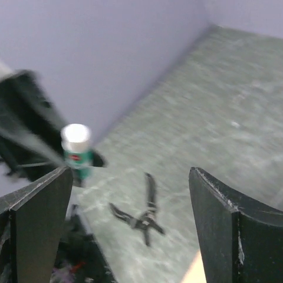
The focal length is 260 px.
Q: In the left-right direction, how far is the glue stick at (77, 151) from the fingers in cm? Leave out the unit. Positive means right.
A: -4.5
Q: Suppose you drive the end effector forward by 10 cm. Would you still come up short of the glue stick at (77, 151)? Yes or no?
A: No
